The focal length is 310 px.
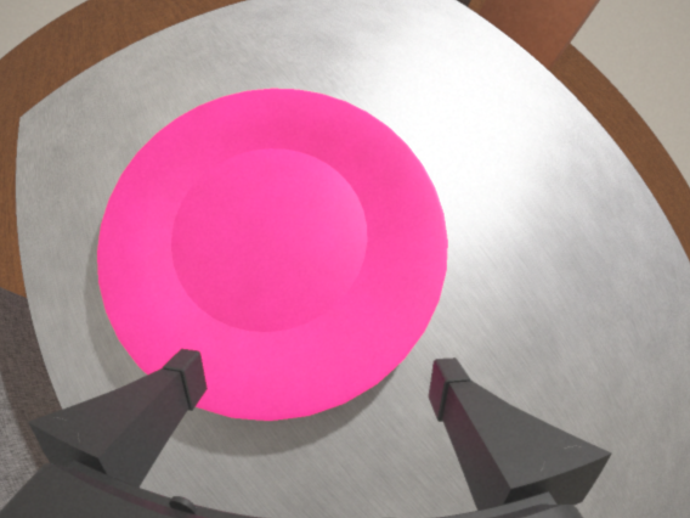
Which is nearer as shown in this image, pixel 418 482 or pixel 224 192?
pixel 418 482

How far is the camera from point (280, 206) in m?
0.207

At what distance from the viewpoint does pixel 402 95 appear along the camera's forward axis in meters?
0.268

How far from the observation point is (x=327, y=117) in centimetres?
22.5

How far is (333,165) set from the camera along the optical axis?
22.3 centimetres

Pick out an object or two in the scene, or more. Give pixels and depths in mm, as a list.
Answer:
- plate (273, 251): 196 mm

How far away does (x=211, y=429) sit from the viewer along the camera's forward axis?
15.8 cm

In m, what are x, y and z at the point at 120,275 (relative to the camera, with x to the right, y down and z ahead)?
(-0.142, 0.011, 0.163)

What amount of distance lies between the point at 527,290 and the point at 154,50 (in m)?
0.453

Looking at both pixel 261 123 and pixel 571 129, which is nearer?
pixel 261 123

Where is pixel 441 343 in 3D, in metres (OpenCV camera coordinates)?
(0.063, 0.056, 0.194)

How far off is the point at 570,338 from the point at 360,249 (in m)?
0.190

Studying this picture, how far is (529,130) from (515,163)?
0.066 meters

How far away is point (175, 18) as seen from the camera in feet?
5.579

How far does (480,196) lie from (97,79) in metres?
0.425

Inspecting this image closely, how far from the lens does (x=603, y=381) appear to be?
0.197m

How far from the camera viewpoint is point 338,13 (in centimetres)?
31.5

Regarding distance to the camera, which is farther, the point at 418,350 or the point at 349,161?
the point at 349,161
